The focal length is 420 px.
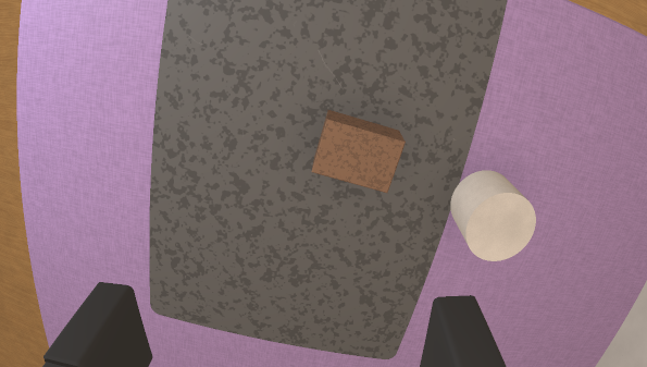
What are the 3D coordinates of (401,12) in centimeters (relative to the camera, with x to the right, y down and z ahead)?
(6.2, -13.4, 30.8)

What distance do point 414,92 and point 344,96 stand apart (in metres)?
0.058

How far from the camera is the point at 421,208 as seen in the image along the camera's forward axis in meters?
0.368

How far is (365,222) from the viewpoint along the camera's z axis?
374 mm

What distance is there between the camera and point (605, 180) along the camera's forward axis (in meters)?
0.353

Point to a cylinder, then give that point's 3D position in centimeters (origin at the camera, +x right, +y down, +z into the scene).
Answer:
(493, 216), at (13.3, 2.6, 31.1)

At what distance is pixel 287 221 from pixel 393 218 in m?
0.095

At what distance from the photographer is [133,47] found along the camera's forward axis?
1.068ft

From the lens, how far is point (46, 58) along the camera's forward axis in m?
0.329

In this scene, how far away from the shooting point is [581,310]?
41.1cm

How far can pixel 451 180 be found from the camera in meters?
0.357

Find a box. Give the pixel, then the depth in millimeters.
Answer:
(358, 151), 312 millimeters

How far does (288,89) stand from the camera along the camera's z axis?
0.334m

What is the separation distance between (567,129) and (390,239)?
19.3cm

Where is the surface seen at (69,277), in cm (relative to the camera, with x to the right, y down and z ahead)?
(-29.5, 11.1, 41.9)

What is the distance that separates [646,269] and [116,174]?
0.593 m
